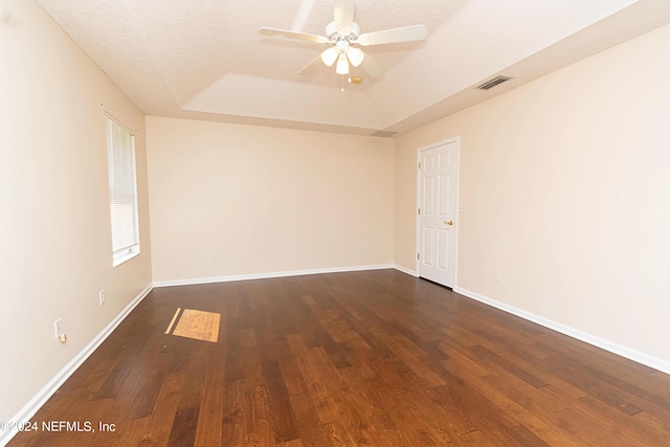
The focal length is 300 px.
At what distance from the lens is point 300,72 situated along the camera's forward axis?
271 cm

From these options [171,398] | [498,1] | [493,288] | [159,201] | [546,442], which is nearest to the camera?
[546,442]

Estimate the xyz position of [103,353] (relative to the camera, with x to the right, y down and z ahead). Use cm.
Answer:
(-191, 107, 244)

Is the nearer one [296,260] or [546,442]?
[546,442]

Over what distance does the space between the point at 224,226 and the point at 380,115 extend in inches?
120

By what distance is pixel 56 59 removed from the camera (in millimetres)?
2096

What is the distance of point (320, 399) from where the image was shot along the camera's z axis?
1848 millimetres

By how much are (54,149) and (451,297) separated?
4.20m

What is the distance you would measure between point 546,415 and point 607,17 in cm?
266

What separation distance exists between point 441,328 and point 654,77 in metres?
2.60

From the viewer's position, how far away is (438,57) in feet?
10.2

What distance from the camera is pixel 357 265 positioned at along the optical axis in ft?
18.2

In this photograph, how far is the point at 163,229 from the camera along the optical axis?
443 cm

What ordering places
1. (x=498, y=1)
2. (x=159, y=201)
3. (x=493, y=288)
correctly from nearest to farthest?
(x=498, y=1)
(x=493, y=288)
(x=159, y=201)

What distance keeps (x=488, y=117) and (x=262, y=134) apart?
3.28 m

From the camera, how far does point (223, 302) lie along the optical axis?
3721 mm

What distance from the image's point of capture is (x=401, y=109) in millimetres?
4285

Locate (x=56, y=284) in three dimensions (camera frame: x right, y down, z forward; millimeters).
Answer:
(-1899, 413, 2020)

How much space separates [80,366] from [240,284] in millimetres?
2378

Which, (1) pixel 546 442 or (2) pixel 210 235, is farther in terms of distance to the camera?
(2) pixel 210 235

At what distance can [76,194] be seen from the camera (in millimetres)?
2322

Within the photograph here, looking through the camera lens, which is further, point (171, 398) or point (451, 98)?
point (451, 98)

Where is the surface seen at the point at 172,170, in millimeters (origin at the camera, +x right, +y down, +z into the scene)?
(-2422, -794, 4414)
